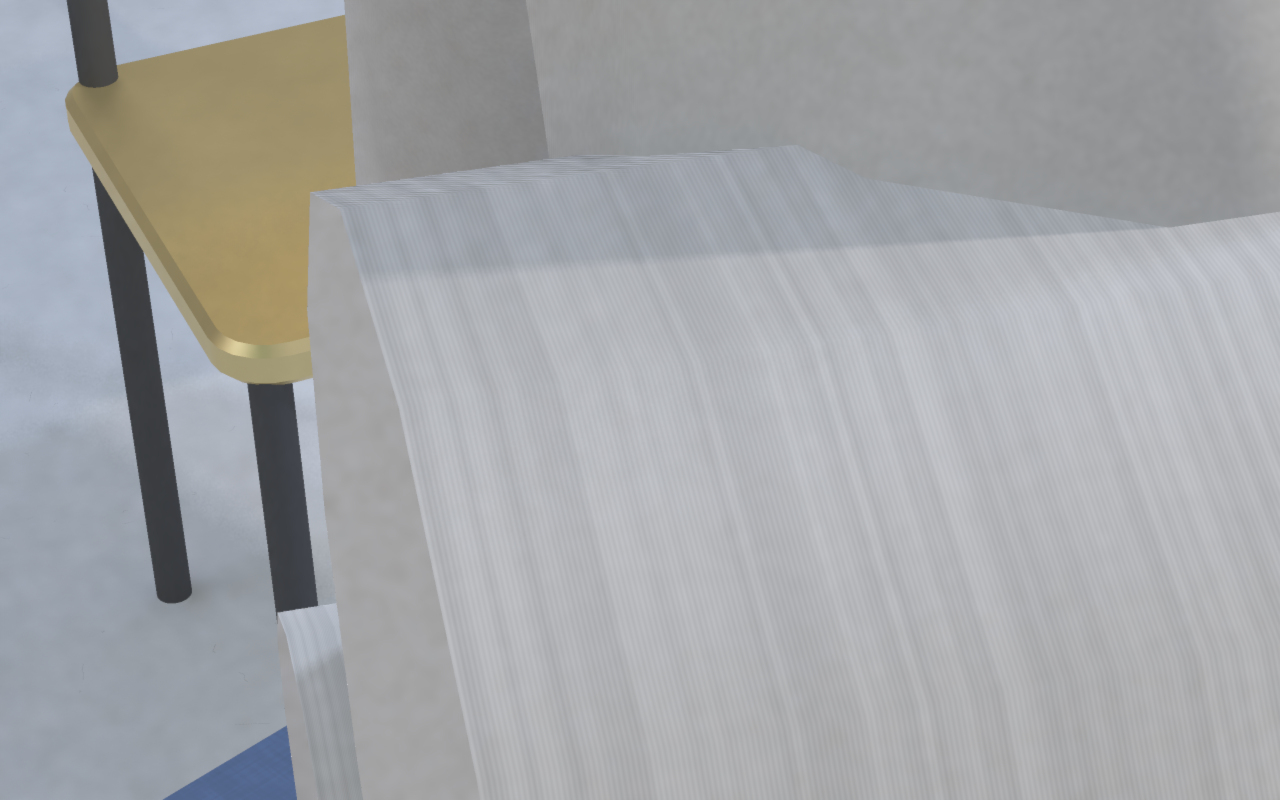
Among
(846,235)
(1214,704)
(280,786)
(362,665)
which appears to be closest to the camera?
(1214,704)

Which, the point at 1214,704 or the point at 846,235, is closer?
the point at 1214,704

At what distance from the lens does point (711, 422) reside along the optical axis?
0.177 m

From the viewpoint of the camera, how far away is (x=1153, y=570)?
17.3cm

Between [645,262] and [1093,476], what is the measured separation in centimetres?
3.2

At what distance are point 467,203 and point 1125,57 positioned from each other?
0.043 metres

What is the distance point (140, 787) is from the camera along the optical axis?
7.287ft

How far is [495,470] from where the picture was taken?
174mm

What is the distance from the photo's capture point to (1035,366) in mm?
180

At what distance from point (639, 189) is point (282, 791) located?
64.8 centimetres

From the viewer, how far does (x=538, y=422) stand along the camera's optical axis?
176 mm

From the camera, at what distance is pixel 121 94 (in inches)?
84.20

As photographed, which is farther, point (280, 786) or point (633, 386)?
point (280, 786)

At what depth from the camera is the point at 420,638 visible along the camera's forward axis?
0.185 metres

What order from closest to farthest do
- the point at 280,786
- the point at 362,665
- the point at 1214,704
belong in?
the point at 1214,704
the point at 362,665
the point at 280,786

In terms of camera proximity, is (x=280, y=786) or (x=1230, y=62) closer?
(x=1230, y=62)

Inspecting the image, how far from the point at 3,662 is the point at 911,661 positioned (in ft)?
7.367

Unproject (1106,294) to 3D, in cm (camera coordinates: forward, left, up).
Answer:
(18.4, -2.8, 0.6)

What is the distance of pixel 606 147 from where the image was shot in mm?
217

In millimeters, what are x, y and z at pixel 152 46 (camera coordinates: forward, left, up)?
(3212, 516, 374)

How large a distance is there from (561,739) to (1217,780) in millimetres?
37

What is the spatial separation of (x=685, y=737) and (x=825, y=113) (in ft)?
0.167

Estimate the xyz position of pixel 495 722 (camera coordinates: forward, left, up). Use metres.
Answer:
(0.166, 0.008, -0.018)
